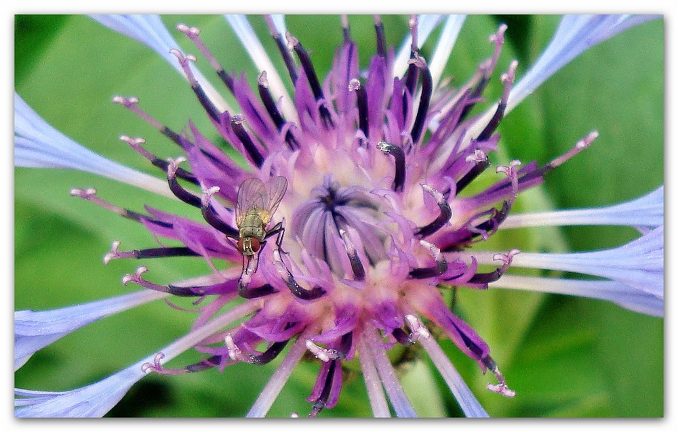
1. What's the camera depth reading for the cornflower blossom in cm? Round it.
6
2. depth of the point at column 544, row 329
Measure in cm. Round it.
8
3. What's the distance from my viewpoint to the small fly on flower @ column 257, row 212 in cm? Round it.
6
